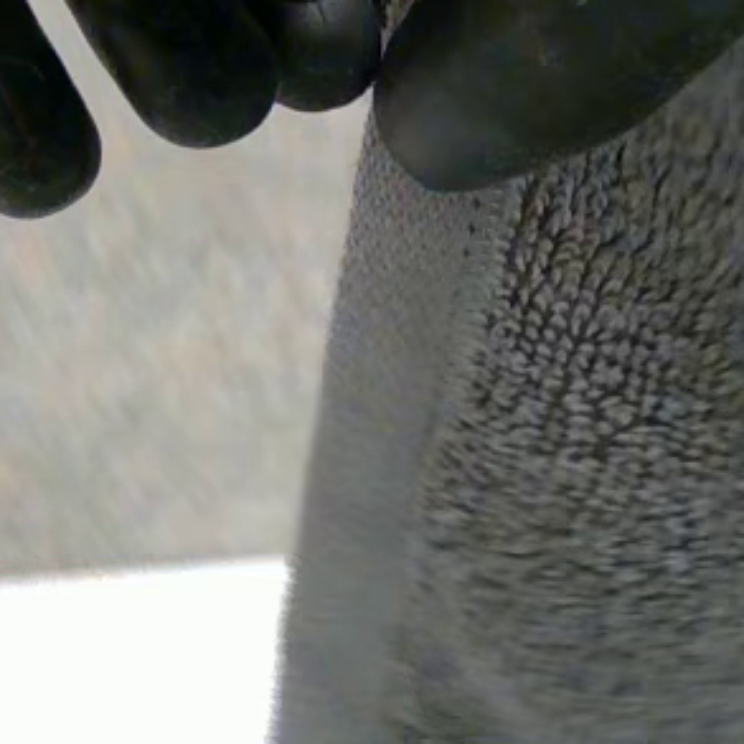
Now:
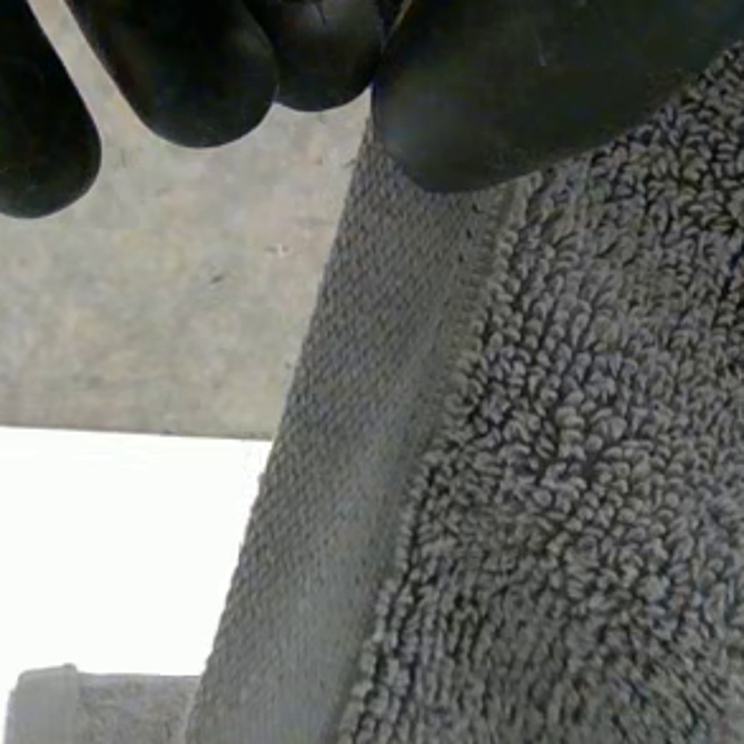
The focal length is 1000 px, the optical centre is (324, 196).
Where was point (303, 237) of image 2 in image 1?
[214, 361]
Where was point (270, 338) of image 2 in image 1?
[190, 466]
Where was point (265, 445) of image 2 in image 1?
[195, 575]
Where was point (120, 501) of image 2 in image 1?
[42, 668]
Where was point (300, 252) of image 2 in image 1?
[213, 376]
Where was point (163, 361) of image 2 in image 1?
[83, 503]
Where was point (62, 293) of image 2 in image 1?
out of view
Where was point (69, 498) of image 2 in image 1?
out of view
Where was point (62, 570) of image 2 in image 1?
out of view
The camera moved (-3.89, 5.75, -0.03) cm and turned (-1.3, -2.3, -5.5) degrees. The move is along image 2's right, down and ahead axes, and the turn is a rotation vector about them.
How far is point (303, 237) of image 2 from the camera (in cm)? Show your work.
Match in image 1: (214, 361)
Lens distortion: small
With the camera's turn undone = (214, 361) rotated by (1.3, 2.3, 5.5) degrees = (241, 328)
Parallax in y = 328 - 237 = 91 px
Pixels from centre = 328 - 196 = 132 px
Depth = (focal length * move down - pixels from centre * move ahead) / parallax = (1000 * 5.75 - 132 * (-0.03)) / 91 = (5750 - (-3.96)) / 91 = 5753.96 / 91 = 63.2 cm
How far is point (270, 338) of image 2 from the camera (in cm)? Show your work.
Match in image 1: (190, 466)
Lens distortion: small
With the camera's turn undone = (190, 466) rotated by (1.3, 2.3, 5.5) degrees = (207, 429)
Parallax in y = 429 - 338 = 91 px
Pixels from centre = 429 - 196 = 233 px
Depth = (focal length * move down - pixels from centre * move ahead) / parallax = (1000 * 5.75 - 233 * (-0.03)) / 91 = (5750 - (-6.99)) / 91 = 5756.99 / 91 = 63.3 cm
